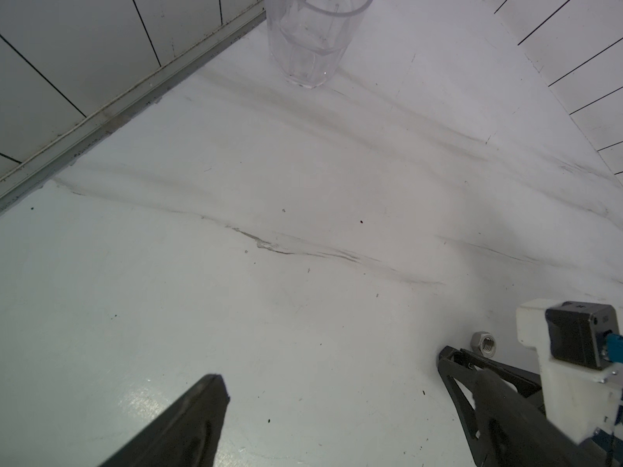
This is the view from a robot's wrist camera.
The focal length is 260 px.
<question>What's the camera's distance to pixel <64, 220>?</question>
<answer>It's roughly 20.4 centimetres from the lens.</answer>
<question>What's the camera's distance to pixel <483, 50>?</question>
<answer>It's roughly 33.7 centimetres from the lens.</answer>
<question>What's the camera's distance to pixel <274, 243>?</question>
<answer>It's roughly 23.5 centimetres from the lens.</answer>
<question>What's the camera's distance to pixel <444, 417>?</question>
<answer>It's roughly 25.0 centimetres from the lens.</answer>
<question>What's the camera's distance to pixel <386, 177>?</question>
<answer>It's roughly 27.2 centimetres from the lens.</answer>
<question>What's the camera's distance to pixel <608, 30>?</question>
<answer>It's roughly 28.7 centimetres from the lens.</answer>
